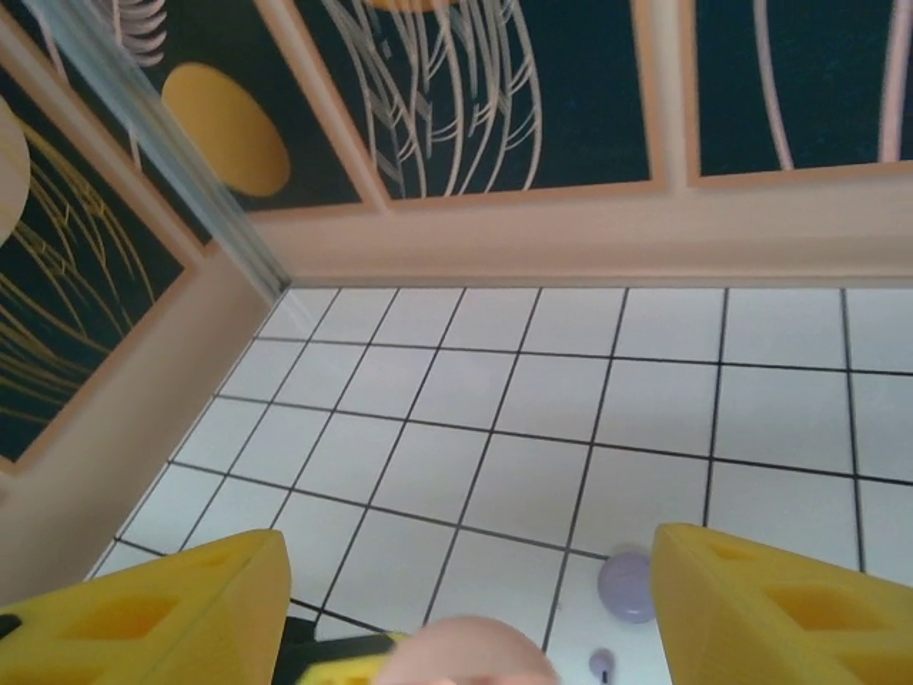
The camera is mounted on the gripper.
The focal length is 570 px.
Say someone nudges the round lilac case located at [628, 584] straight away from the middle of the picture. Would it slide right or left?
right
Where should a highlight box go to cover the tiny lilac earbud located at [604, 664], right or left?
right
